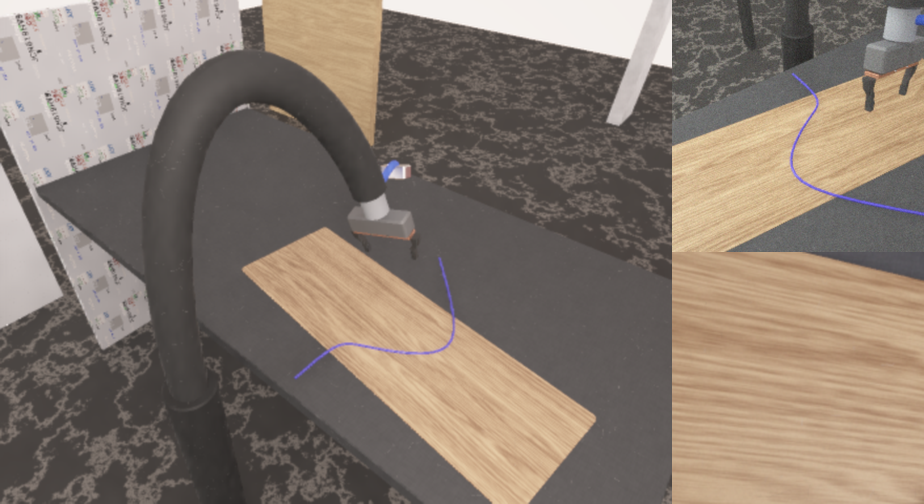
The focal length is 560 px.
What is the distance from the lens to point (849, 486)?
287 mm

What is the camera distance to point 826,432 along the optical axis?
271 mm

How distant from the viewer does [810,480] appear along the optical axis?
0.908ft

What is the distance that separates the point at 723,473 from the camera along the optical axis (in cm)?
25.7

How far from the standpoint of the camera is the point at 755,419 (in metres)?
0.254

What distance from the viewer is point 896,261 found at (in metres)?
0.258
